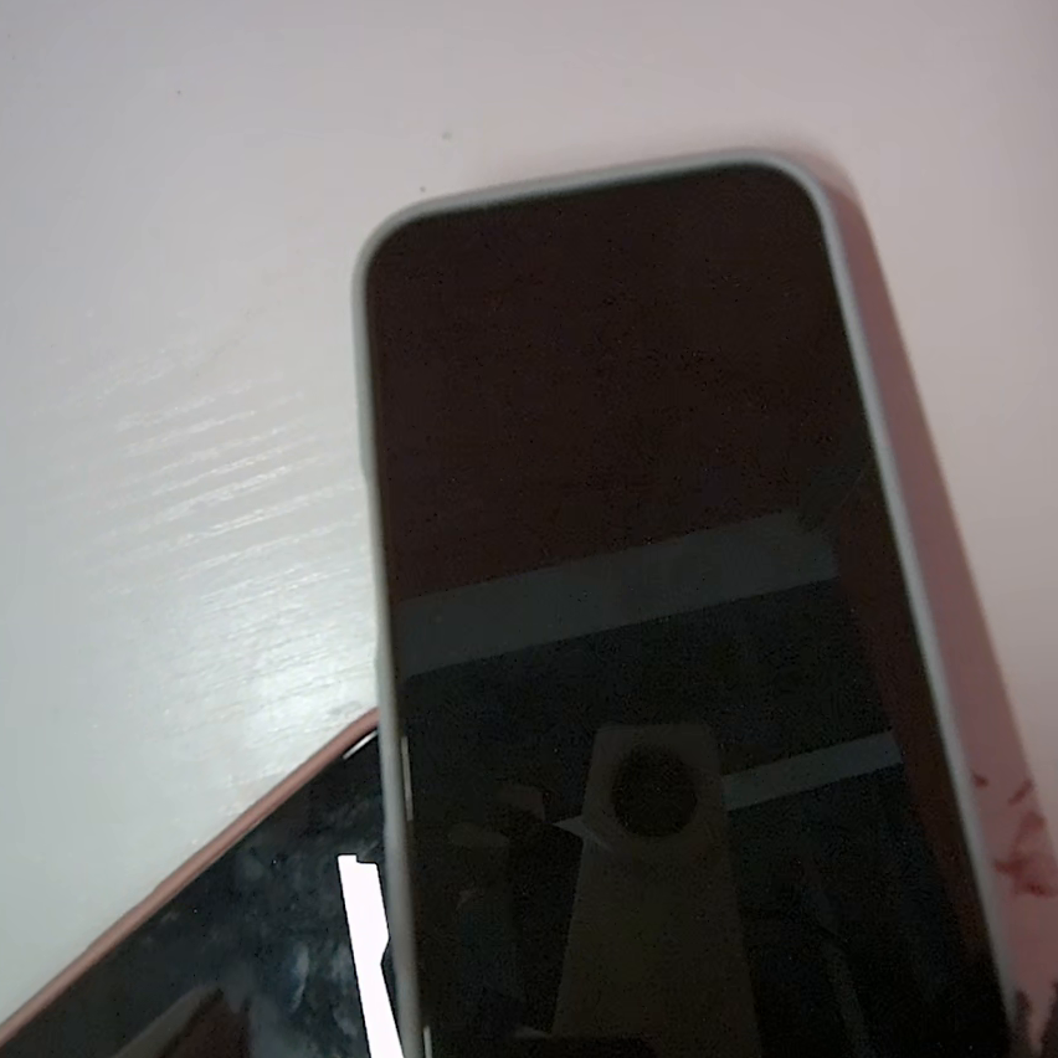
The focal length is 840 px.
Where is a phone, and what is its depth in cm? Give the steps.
Position in the image: (736, 774)
Edges: (384, 775), (953, 728)
Size in pixels = sqrt((953 - 384)^2 + (775 - 728)^2) = 571 px
True size ≈ 8.0 cm
Distance = focal length * true size / size in pixels = 840 * 8.0 / 571 = 11.8 cm
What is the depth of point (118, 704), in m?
0.14
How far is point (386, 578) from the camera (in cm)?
12.5
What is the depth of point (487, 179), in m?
0.15
